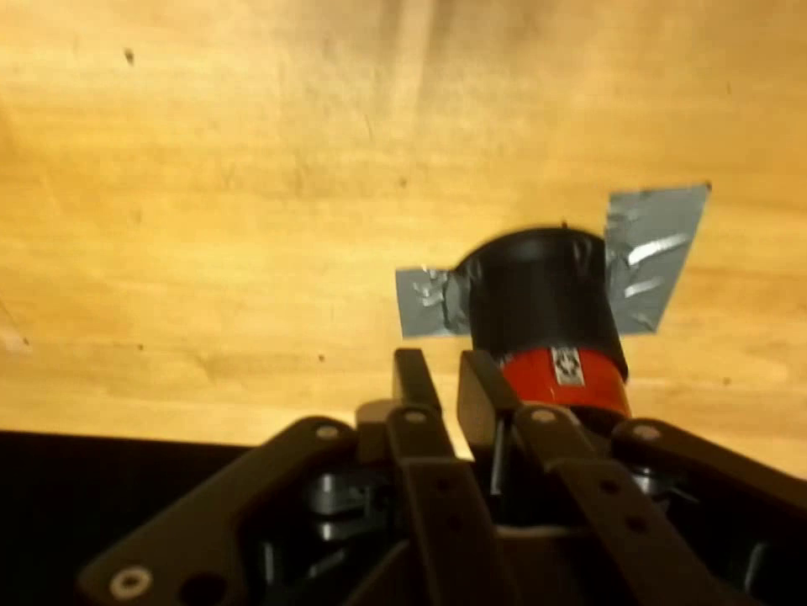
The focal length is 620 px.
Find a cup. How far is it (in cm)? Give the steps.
Position in the image: (547, 304)
Edge pixels: (472, 342), (612, 315)
Size in the image = √((612 - 472)² + (342 - 315)²) = 143 px
Actual size ≈ 7.7 cm
Distance = focal length · actual size / size in the image = 620 · 7.7 / 143 = 33.4 cm
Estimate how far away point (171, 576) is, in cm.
8.4
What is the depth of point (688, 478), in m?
0.111
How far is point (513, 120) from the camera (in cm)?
28.5
